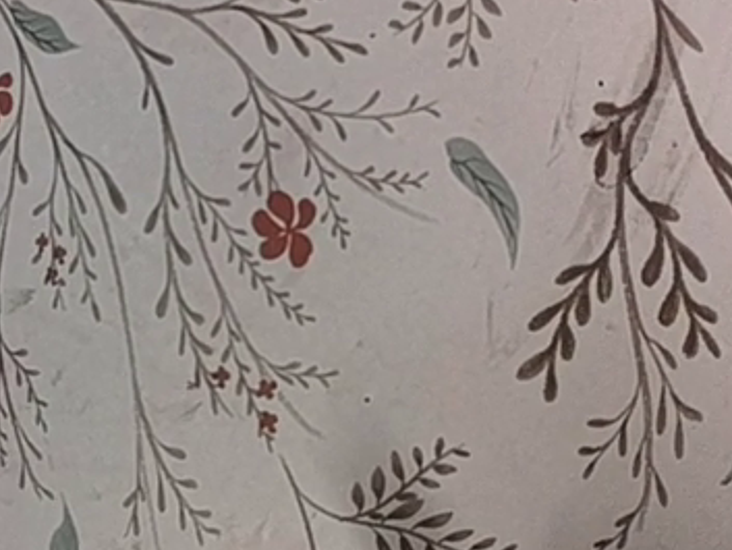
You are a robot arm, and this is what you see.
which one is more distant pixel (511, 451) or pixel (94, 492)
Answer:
pixel (94, 492)
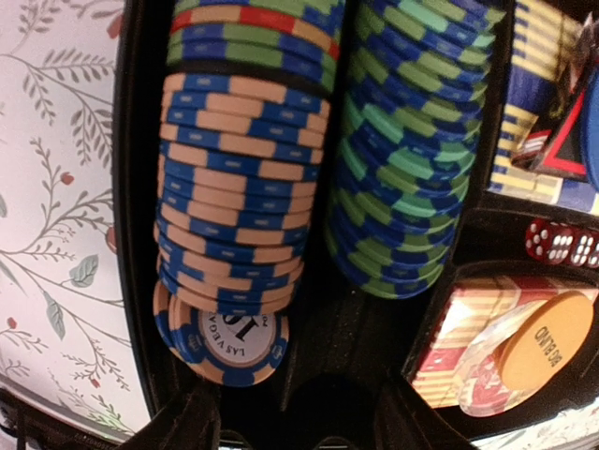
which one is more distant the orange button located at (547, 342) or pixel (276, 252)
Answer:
orange button located at (547, 342)
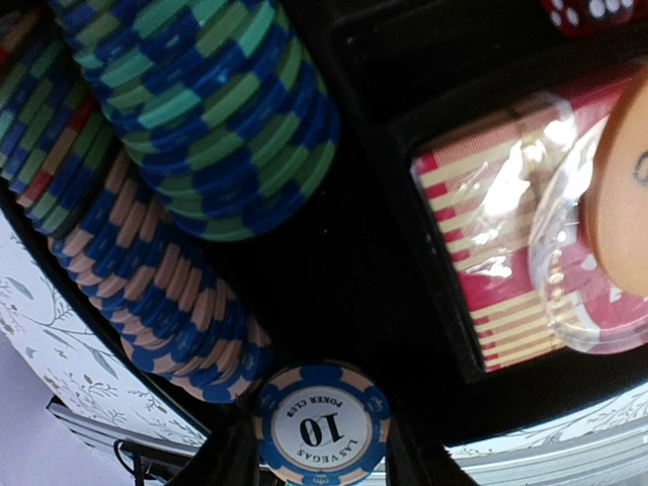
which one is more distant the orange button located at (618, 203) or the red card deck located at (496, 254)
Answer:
red card deck
